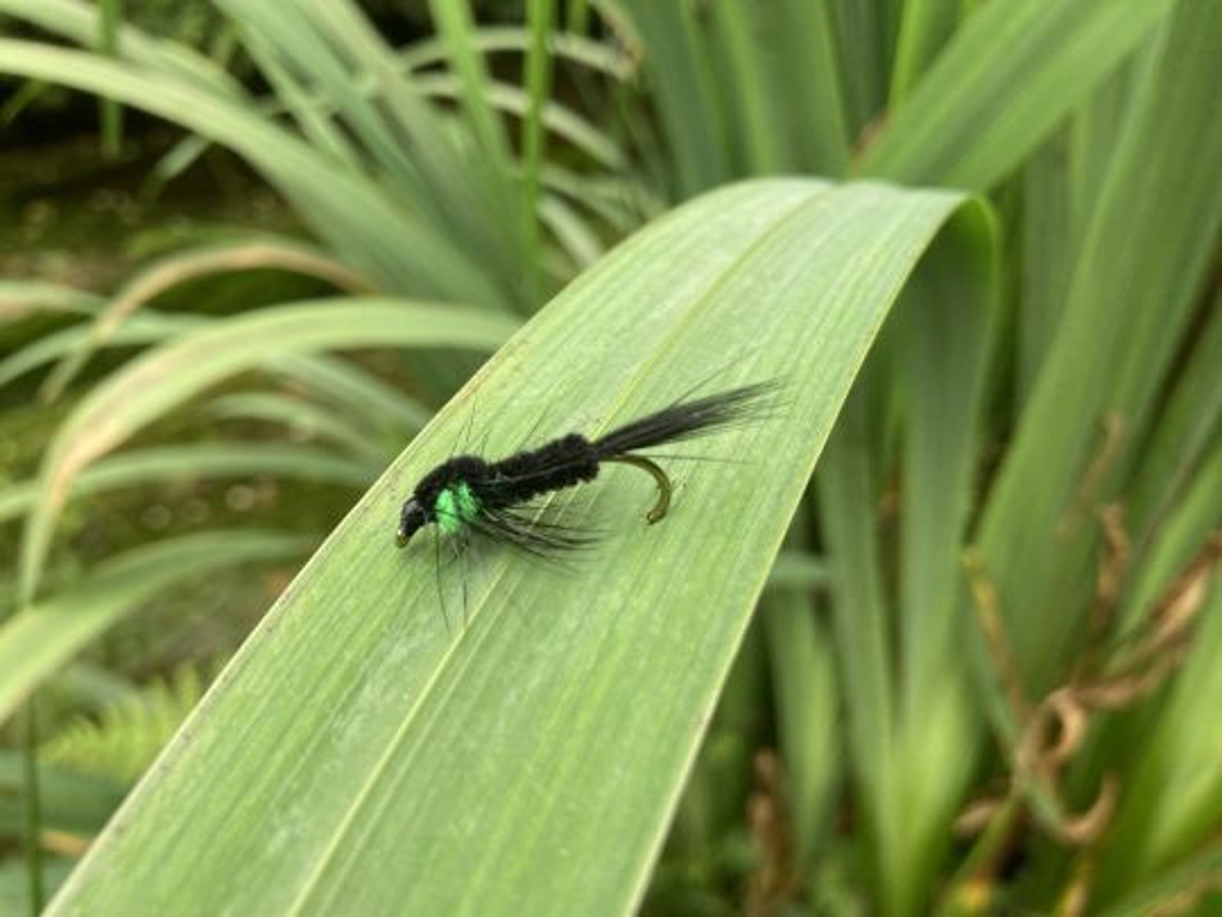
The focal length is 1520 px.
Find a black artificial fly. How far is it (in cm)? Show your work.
Pixel: (564, 469)
Edges: (401, 533), (777, 388)
Apparent span = √((777 − 401)² + (533 − 388)²) = 403 px
Actual span ≈ 3.0 cm
Depth = focal length × actual span ÷ apparent span = 1520 × 3.0 ÷ 403 = 11.3 cm
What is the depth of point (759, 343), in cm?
11.9
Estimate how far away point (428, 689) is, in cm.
9.8
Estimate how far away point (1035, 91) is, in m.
0.15
